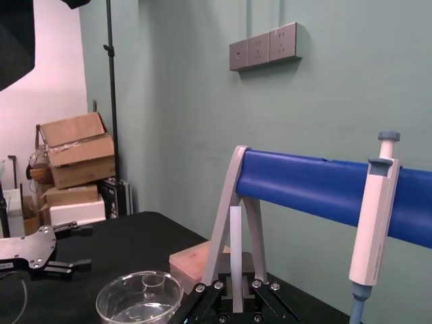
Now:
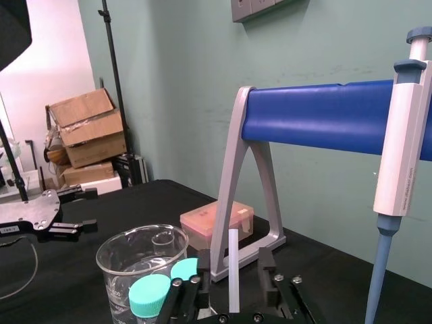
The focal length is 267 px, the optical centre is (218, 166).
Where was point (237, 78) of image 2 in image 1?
[230, 120]
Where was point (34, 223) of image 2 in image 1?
[30, 261]
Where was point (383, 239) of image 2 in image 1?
[357, 303]
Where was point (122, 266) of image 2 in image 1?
[117, 310]
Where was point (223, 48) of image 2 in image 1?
[219, 91]
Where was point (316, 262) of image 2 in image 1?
[297, 310]
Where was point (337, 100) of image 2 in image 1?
[322, 174]
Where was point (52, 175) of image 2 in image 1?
[32, 193]
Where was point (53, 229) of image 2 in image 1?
[48, 268]
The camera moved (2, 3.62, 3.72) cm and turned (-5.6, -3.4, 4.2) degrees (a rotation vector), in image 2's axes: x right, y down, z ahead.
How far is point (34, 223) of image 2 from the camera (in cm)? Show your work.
Same point in image 1: (30, 261)
Lens distortion: small
Corrected for the turn = (30, 261) rotated by (5.6, 3.4, -4.2) degrees = (64, 241)
Shift in x = 64 - 34 = 30 px
Pixels from centre = 64 - 218 = -154 px
Depth = (focal length * move right - pixels from centre * move ahead) / shift = (267 * 2 - (-154) * 3.72) / 30 = (534 - (-572.88)) / 30 = 1106.88 / 30 = 36.9 cm
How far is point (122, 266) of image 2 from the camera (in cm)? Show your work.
Same point in image 1: (117, 310)
Lens distortion: small
Corrected for the turn = (117, 310) rotated by (5.6, 3.4, -4.2) degrees = (148, 281)
Shift in x = 148 - 122 = 26 px
Pixels from centre = 148 - 218 = -70 px
Depth = (focal length * move right - pixels from centre * move ahead) / shift = (267 * 2 - (-70) * 3.72) / 26 = (534 - (-260.4)) / 26 = 794.4 / 26 = 30.6 cm
